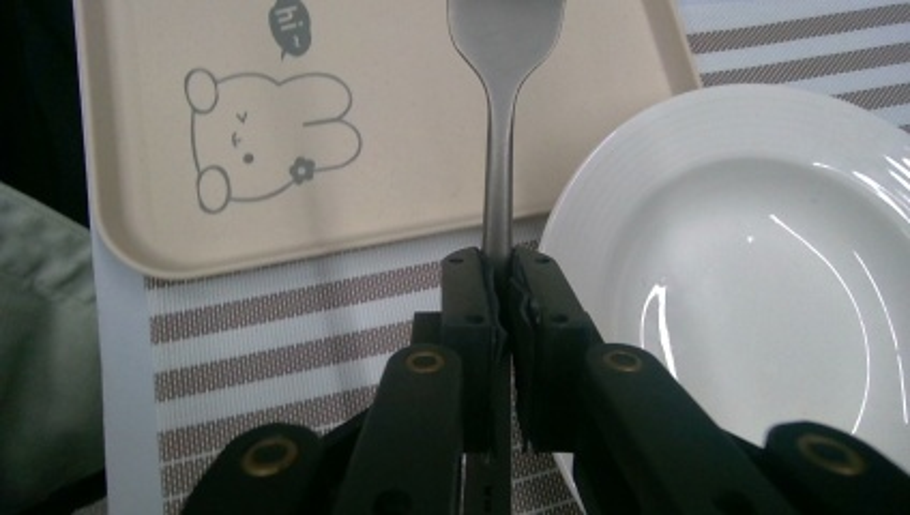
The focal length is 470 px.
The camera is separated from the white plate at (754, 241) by 21.0 centimetres.
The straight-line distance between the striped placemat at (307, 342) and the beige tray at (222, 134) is 9.9 centimetres.
